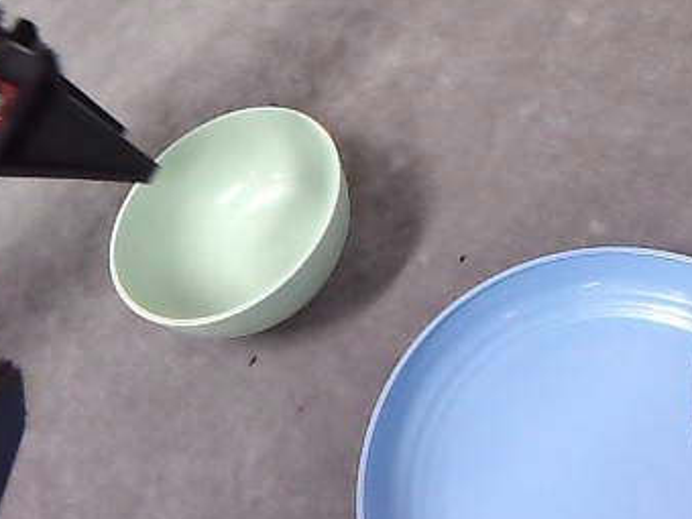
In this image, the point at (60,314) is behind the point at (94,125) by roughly 10.2 cm.
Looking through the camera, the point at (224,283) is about 52.1 cm away.
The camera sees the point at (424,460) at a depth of 41.4 cm.
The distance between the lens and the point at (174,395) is 49.8 cm.
